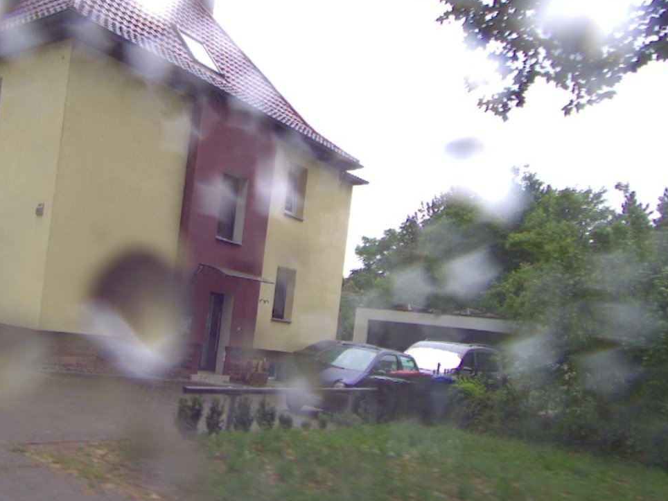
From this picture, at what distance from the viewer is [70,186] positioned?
13.6 m

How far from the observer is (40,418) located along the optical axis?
25.4 feet

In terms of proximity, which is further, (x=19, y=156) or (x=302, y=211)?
(x=302, y=211)

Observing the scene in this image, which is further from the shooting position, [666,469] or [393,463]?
[666,469]

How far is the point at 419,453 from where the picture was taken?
7955 mm

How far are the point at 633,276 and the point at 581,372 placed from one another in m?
1.69

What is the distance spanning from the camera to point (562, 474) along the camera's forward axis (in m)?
7.62

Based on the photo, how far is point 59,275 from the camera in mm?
13321

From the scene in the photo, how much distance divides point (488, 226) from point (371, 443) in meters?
35.3

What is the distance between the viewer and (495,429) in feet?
39.4

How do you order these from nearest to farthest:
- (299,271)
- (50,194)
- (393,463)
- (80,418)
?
(393,463), (80,418), (50,194), (299,271)

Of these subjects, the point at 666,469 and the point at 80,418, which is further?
the point at 666,469

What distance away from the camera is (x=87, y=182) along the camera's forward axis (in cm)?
1398

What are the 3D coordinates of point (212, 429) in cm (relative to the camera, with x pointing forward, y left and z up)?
(820, 150, -212)

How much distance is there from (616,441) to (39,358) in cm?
1047

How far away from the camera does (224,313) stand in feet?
58.3

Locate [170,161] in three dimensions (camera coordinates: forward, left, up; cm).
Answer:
(1602, 388, 203)

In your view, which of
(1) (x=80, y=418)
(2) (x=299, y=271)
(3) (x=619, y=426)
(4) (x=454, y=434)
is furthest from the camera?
(2) (x=299, y=271)

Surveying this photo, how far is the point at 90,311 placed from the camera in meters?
14.0

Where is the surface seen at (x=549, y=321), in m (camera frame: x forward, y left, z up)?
(12.65, -3.69, -1.23)

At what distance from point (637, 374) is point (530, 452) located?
2723 mm

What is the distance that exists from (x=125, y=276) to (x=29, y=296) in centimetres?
227

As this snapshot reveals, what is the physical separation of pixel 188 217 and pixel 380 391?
23.3ft
